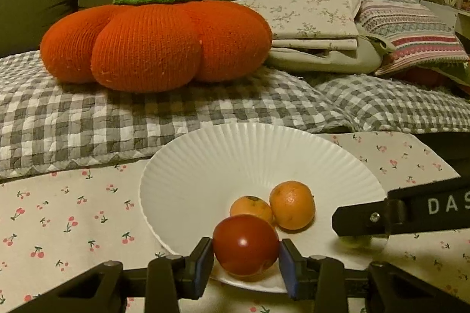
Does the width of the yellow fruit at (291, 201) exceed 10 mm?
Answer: yep
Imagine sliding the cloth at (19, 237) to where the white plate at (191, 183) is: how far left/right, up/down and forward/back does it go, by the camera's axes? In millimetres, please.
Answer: 159 mm to the right / 49 mm up / 60 mm forward
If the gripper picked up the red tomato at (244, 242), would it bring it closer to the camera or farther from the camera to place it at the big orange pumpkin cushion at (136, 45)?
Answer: farther
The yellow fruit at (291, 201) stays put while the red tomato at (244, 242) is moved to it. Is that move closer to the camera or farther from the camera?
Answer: farther
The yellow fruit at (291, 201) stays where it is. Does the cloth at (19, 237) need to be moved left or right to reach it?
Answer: right
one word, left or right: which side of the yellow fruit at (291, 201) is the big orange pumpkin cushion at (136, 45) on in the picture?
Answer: left
